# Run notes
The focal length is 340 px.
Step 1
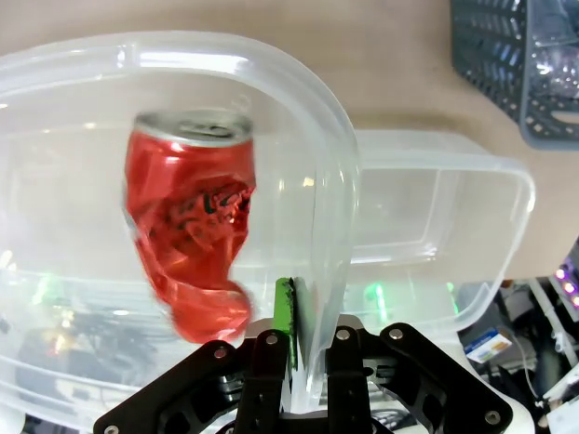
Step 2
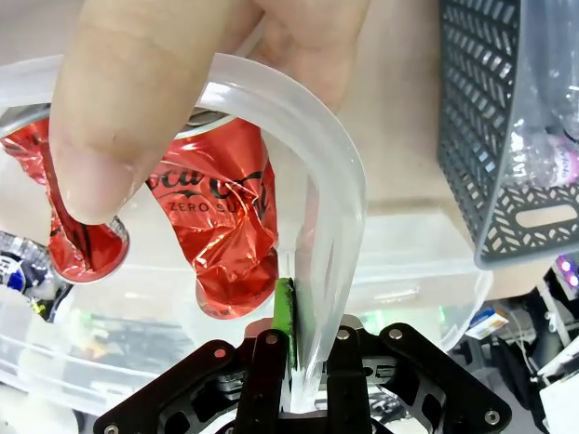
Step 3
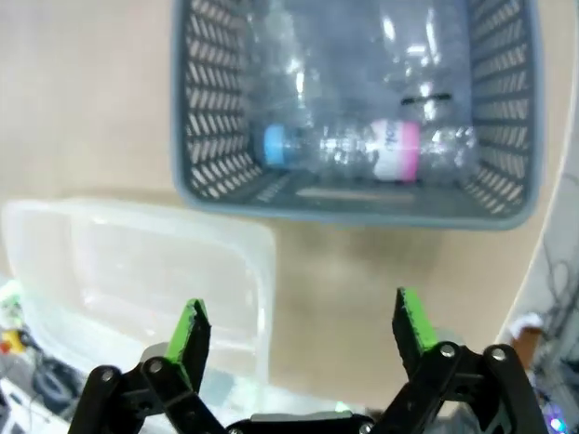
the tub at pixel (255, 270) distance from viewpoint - 0.361 meters
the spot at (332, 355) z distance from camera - 0.367 meters
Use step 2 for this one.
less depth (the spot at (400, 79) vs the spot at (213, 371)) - The spot at (213, 371)
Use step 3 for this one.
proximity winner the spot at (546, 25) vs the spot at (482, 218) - The spot at (482, 218)
